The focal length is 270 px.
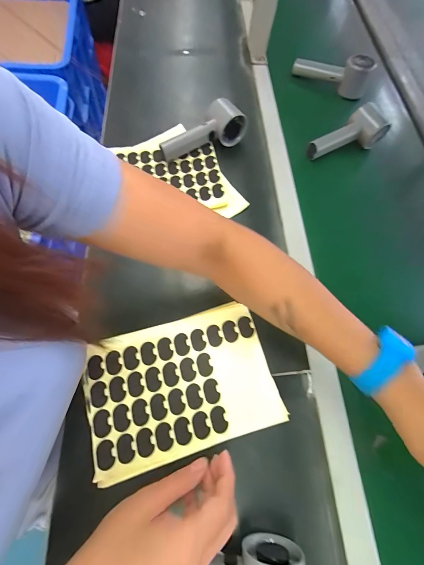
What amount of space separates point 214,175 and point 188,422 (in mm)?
379

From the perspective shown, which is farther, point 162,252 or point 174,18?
point 174,18

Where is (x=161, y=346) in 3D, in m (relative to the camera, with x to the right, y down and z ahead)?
(-0.066, 0.084, 0.347)

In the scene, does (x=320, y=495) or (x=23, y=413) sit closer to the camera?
(x=23, y=413)

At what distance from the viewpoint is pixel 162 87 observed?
0.632 meters

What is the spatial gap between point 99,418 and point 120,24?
2.837ft

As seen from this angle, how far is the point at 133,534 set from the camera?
189 mm

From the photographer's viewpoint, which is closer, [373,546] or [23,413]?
[23,413]

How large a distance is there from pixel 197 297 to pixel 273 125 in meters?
0.371

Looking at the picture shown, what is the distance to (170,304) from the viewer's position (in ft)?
1.404

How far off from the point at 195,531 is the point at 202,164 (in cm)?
47.3

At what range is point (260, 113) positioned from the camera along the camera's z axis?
20.99 inches

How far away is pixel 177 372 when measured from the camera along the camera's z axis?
335 millimetres

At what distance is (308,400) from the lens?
33.2cm

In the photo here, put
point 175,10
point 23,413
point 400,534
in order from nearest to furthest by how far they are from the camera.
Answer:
point 23,413 → point 400,534 → point 175,10

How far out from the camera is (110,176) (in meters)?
0.185

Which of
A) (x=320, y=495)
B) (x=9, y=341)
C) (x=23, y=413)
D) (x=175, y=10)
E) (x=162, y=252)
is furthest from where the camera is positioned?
(x=175, y=10)

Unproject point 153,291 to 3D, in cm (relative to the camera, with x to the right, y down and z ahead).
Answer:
(-9.3, 1.4, 42.2)

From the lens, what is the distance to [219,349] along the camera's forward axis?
34.6cm

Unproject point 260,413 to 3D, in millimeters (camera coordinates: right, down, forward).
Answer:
(58, 156, 316)

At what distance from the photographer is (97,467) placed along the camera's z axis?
29.3cm

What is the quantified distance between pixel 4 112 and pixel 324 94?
0.684 meters

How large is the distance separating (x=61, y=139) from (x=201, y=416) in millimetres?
303
